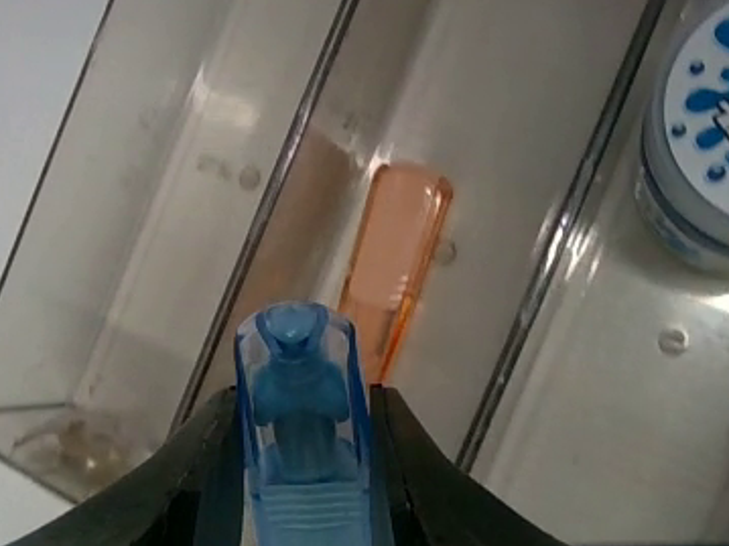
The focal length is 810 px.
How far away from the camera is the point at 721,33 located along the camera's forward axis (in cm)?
18.9

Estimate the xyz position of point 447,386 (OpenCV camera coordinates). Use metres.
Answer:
(0.028, 0.038, 0.267)

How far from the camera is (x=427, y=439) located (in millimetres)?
114

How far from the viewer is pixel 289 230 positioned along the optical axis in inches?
9.71

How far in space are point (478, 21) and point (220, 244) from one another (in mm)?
122

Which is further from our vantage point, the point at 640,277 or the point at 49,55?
the point at 49,55

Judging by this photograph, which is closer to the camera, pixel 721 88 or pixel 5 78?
pixel 721 88

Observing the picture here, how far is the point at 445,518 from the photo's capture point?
0.085m

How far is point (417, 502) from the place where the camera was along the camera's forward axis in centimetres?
9.0

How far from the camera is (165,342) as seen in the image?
0.302m

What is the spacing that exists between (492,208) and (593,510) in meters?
0.103

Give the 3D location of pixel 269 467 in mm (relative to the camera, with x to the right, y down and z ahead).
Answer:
(-17, 34, 139)

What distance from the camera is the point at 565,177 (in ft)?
0.873

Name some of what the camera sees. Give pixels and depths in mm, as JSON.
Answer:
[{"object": "orange marker", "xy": [399, 246], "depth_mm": 263}, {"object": "blue marker", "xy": [295, 394], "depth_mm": 138}]

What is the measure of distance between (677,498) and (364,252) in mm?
123

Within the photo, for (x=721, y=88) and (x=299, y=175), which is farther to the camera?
(x=299, y=175)

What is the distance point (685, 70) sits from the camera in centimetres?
19.1

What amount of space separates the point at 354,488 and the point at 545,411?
0.439 feet
